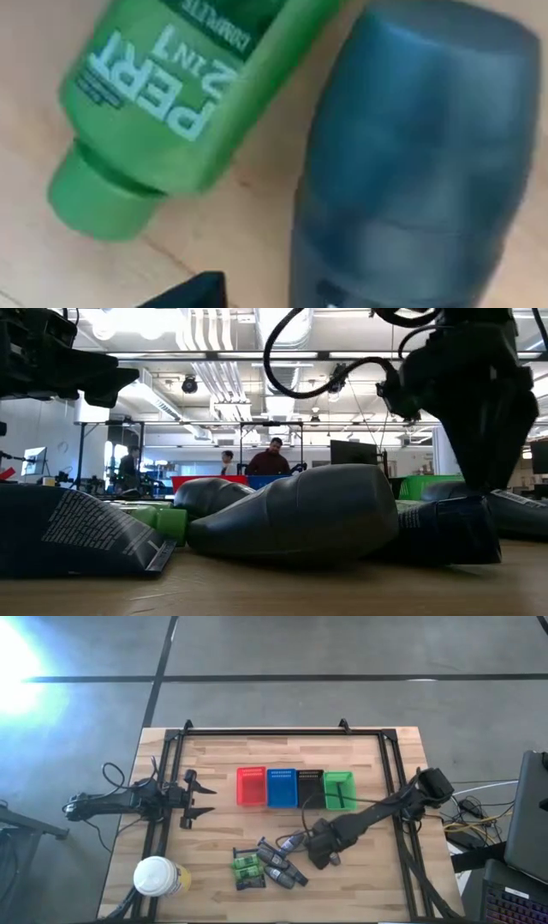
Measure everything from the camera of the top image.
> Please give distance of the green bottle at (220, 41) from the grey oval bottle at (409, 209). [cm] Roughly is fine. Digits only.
5
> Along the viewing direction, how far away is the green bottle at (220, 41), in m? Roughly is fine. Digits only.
0.10
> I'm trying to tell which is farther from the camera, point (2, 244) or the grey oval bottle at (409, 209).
point (2, 244)
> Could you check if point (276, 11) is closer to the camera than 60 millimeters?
No
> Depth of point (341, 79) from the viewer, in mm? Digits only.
110
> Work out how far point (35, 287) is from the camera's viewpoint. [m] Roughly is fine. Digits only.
0.16
